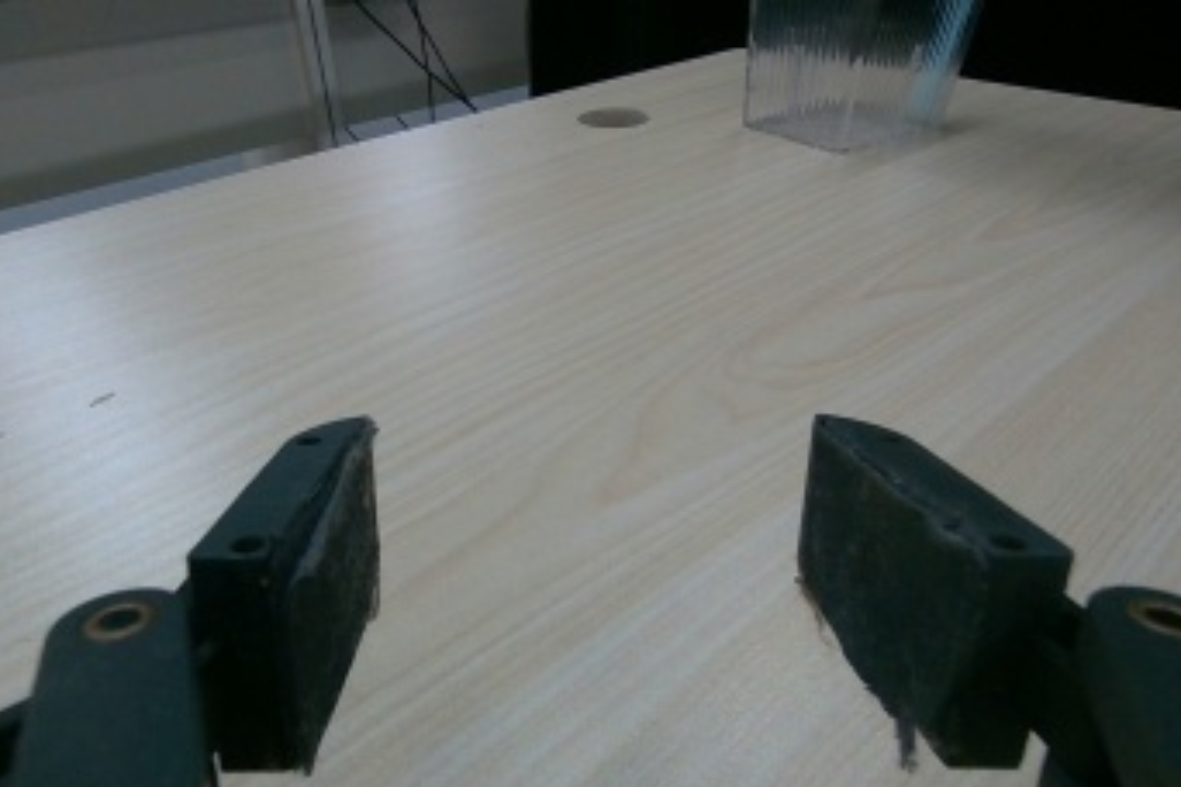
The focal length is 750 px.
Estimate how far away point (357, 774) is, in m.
0.147
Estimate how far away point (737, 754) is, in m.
0.147
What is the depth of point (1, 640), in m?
0.177
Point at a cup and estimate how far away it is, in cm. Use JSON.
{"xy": [854, 60], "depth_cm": 39.7}
